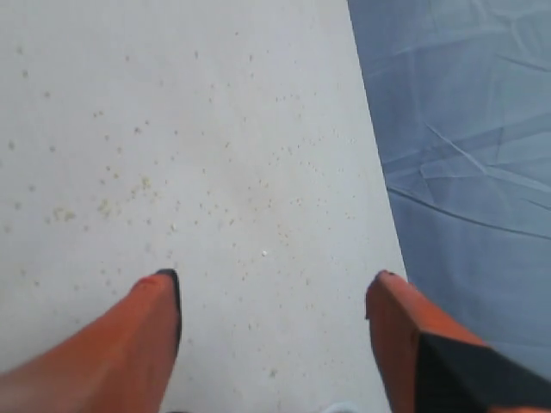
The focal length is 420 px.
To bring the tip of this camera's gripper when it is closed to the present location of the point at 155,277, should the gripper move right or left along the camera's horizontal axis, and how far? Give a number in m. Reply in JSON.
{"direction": "left", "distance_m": 0.032}

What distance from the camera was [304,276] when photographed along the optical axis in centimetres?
27.4

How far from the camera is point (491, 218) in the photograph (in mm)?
507

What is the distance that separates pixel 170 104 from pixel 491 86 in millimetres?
385

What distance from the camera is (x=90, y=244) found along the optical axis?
151 millimetres

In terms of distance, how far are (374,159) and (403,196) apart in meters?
0.182

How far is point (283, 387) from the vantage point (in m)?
0.249

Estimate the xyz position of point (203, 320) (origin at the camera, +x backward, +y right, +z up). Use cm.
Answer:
(-19.7, -3.3, -6.2)

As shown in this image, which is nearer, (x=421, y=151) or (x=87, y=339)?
(x=87, y=339)

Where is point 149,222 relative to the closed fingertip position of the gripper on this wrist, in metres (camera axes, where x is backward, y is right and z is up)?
(-0.053, -0.052, 0.018)

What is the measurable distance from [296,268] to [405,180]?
31.8cm

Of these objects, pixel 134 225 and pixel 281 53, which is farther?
pixel 281 53

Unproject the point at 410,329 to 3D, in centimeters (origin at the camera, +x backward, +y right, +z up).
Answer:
(-9.1, 2.9, -3.0)

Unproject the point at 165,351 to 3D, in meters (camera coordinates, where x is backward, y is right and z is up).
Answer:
(-0.105, -0.027, -0.040)

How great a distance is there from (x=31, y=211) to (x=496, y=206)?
1.623 feet

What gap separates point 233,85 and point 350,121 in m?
0.152

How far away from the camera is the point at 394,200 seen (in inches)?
22.01

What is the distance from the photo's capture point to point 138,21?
172 millimetres

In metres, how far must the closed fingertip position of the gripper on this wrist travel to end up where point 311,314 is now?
0.170

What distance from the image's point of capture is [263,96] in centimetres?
24.4

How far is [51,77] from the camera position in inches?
5.58

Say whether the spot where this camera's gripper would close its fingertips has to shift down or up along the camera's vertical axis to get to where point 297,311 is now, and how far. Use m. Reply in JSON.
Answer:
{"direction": "down", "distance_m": 0.046}

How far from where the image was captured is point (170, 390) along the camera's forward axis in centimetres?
17.9

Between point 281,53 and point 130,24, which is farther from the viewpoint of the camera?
point 281,53

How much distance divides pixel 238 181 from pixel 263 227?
3.3 cm

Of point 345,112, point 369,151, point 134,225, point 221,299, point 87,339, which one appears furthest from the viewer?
point 369,151

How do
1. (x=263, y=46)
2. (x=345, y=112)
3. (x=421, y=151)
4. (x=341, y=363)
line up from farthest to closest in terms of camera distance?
1. (x=421, y=151)
2. (x=345, y=112)
3. (x=341, y=363)
4. (x=263, y=46)
